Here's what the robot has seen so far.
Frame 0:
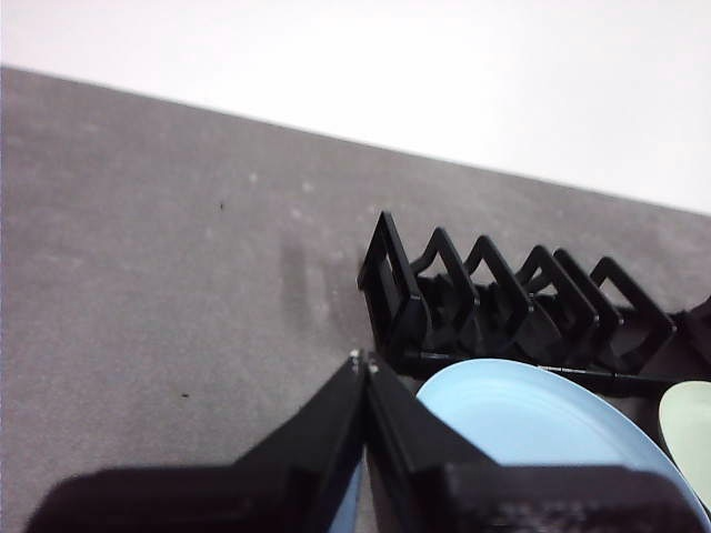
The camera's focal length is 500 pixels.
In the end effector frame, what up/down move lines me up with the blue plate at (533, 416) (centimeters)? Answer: down by 17.1
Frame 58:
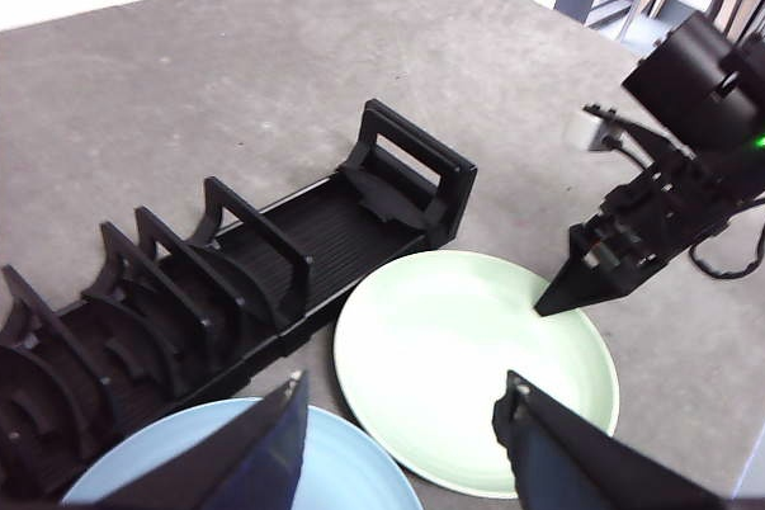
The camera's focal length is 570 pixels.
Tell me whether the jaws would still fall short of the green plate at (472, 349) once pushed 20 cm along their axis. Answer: yes
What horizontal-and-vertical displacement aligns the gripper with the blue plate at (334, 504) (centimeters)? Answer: left by 4.2, down by 17.0
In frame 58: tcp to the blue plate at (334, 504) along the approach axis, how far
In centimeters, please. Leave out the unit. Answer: 15.2
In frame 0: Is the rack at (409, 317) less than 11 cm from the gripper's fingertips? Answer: no
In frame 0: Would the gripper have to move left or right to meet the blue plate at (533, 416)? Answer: right
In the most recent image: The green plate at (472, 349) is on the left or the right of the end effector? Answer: right
